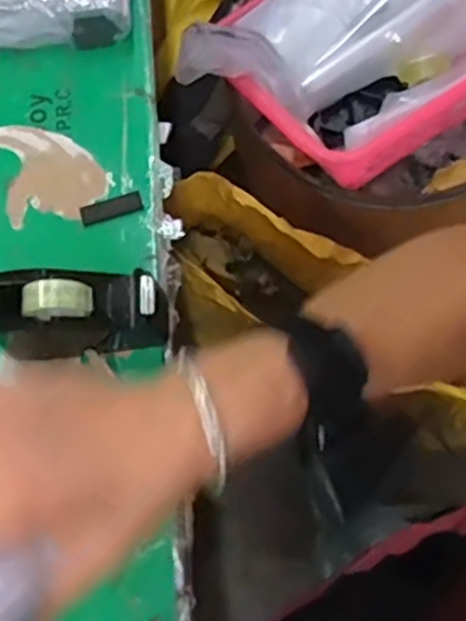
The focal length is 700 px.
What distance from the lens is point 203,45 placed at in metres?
0.679

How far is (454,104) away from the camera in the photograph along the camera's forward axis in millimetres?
674

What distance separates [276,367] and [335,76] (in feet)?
1.534

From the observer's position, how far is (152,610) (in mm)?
452

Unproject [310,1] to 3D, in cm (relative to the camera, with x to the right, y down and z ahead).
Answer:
(8.0, -32.0, 70.6)

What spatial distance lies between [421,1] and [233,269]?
1.346ft

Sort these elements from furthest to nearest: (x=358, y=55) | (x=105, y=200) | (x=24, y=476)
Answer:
1. (x=358, y=55)
2. (x=105, y=200)
3. (x=24, y=476)

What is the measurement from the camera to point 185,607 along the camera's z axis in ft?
1.502

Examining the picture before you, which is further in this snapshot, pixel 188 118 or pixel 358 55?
pixel 188 118

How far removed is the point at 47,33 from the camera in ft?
1.844

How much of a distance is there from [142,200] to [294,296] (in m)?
0.435

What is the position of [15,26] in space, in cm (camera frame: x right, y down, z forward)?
(-17.5, -23.0, 56.0)

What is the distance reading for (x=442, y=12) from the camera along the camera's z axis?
69.1cm

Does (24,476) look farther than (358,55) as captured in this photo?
No

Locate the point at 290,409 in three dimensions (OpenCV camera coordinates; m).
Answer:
(0.027, 0.045, 0.326)

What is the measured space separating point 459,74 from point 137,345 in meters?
0.410

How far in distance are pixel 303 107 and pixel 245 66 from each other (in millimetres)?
73

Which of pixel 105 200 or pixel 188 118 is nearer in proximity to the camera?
pixel 105 200

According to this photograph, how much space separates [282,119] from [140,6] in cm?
17.1

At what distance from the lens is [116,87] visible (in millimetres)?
579

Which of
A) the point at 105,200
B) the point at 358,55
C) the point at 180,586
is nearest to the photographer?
the point at 180,586

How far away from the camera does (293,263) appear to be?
0.782m

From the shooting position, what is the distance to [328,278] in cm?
77.3
